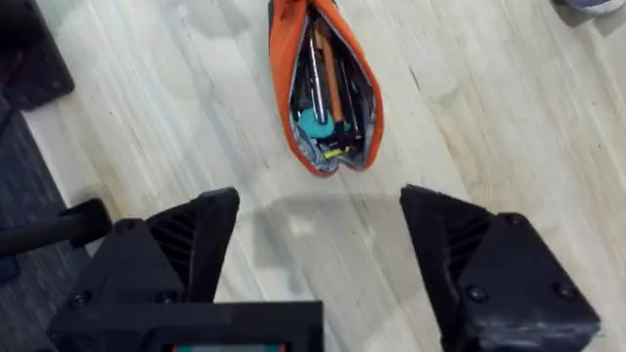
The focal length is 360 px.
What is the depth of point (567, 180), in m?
0.447
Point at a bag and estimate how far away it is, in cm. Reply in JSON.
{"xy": [325, 84], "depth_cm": 40.3}
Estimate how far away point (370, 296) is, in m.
0.439
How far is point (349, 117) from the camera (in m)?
0.404
